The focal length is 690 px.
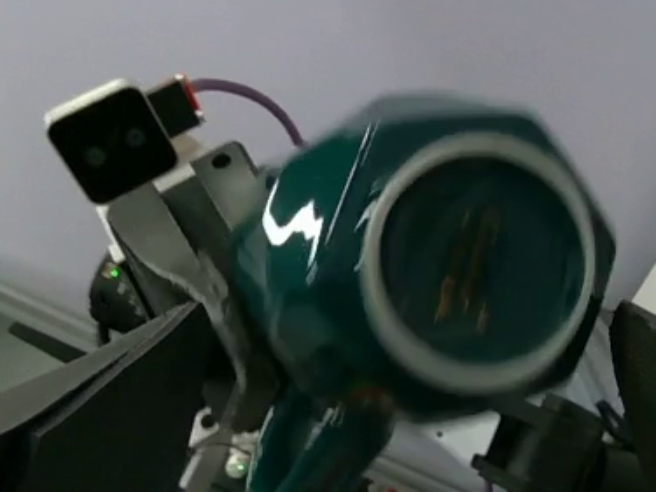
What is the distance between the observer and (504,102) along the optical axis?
73.9 centimetres

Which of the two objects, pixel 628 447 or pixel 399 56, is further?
pixel 399 56

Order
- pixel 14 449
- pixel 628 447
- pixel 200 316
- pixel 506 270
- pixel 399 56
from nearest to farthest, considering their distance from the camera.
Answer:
pixel 14 449 < pixel 506 270 < pixel 200 316 < pixel 628 447 < pixel 399 56

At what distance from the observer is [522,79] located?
2.390 feet

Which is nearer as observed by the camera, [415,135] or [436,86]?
[415,135]

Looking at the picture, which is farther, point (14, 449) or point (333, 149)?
point (333, 149)

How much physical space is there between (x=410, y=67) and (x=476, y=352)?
656 millimetres

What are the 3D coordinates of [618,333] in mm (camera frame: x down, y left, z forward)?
(18, -60, 138)

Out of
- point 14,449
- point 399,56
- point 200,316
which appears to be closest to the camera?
point 14,449

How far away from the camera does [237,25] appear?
759 mm

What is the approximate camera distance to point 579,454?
50.2 cm

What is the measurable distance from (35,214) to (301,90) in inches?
14.14

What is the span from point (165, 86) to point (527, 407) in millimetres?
366

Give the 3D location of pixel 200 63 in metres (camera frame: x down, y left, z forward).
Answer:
(-0.203, 0.140, 0.778)

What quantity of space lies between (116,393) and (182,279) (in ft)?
0.508

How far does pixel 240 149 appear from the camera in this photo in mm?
284

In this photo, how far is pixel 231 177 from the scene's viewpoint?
0.282 meters

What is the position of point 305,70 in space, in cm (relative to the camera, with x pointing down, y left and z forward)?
(-19.4, 2.4, 76.3)

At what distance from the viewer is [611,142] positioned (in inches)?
28.94

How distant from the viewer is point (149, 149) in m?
0.294

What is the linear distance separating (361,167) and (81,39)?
0.749 meters

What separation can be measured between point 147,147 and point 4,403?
20.8 centimetres

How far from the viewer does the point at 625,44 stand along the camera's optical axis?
0.700 m
